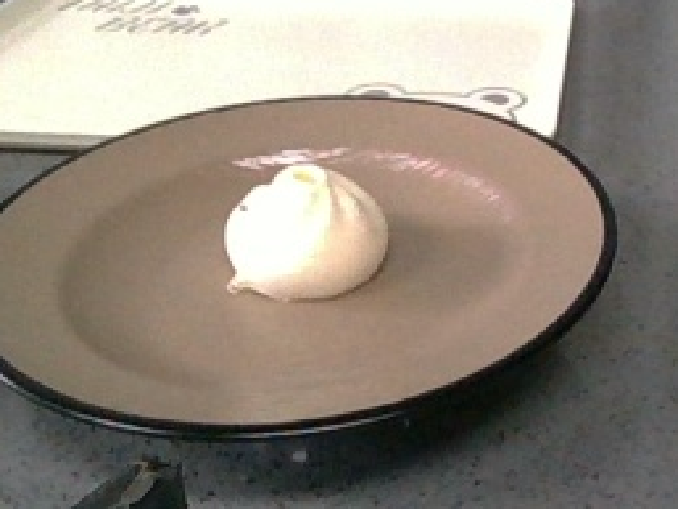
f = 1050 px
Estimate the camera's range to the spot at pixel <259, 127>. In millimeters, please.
I'd estimate 466 mm.
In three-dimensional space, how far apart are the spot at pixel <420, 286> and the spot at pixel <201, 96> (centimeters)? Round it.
I get 28 cm.
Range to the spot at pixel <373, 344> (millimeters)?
Roughly 357 mm from the viewpoint.
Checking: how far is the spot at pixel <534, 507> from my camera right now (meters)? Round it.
I'd estimate 0.31 m.
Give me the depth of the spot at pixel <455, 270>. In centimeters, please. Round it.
The camera is 39 cm from the spot at pixel <455, 270>.
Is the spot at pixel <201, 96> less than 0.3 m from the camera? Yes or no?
No.
